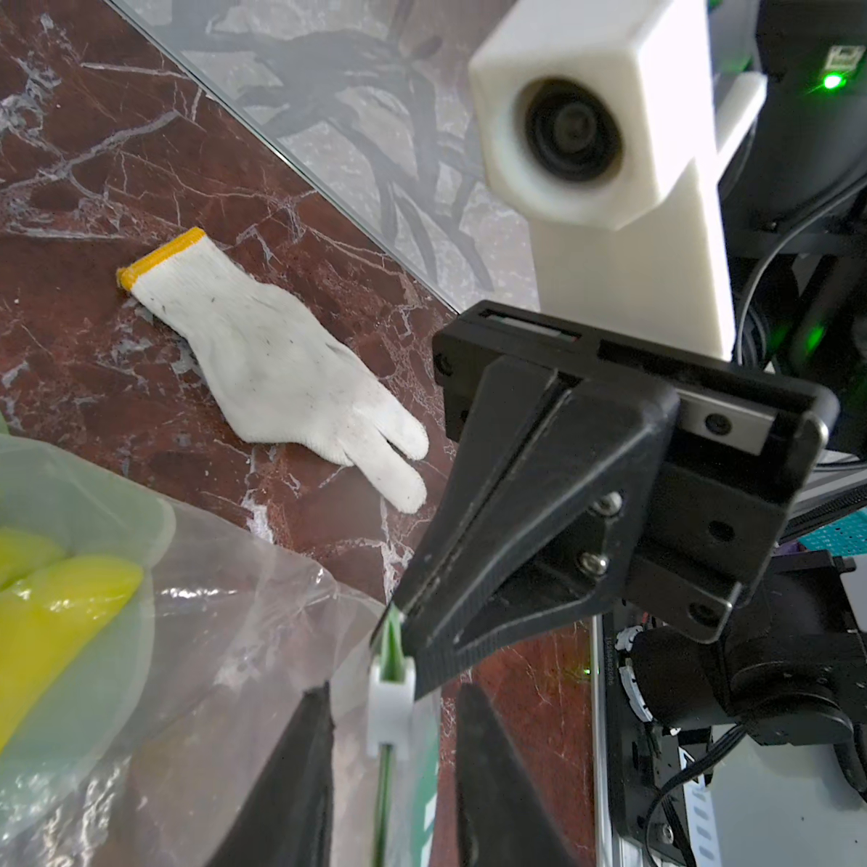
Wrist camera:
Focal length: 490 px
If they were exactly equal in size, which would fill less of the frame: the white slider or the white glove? The white glove
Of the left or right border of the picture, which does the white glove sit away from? Right
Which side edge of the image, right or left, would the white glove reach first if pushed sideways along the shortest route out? Left
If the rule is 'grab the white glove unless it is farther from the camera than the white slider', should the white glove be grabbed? No
